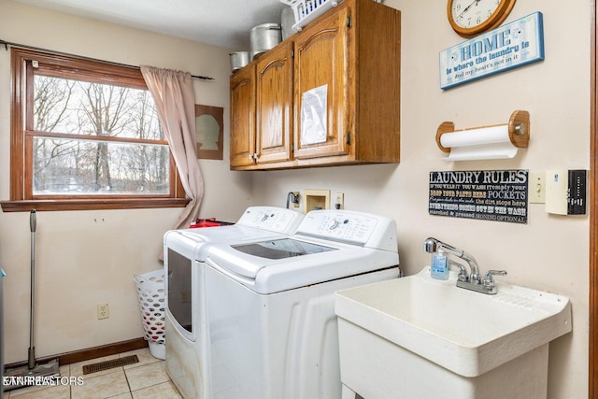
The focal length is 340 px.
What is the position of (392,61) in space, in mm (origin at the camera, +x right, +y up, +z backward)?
(479, 706, -1741)

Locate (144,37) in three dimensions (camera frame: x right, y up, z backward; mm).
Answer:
(-1208, 1263, -2664)

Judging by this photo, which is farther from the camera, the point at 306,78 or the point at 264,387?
the point at 306,78

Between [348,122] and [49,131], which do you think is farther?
[49,131]

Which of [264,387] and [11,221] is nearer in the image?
[264,387]

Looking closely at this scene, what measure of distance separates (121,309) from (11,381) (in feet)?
2.35

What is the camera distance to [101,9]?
92.7 inches

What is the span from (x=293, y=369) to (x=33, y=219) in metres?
2.05

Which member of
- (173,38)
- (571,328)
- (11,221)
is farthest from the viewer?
(173,38)

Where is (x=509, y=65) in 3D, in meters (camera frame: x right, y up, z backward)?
(0.80, 0.51, -1.30)

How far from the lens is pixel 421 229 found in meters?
1.68

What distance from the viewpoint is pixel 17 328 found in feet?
7.54

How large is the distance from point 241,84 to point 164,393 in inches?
87.4

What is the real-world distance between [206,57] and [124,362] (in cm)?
249

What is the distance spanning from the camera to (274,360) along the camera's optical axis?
1232mm

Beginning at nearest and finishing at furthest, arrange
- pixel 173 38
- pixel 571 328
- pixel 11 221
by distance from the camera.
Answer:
pixel 571 328 → pixel 11 221 → pixel 173 38

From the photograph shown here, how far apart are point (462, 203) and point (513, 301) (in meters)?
0.45

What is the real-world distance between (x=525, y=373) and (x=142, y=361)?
8.04ft

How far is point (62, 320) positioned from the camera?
2.44 metres

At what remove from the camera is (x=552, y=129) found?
1203 mm

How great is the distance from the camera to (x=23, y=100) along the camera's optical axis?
2.30 m

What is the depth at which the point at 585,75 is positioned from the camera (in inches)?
44.2

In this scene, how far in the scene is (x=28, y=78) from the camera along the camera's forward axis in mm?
2324
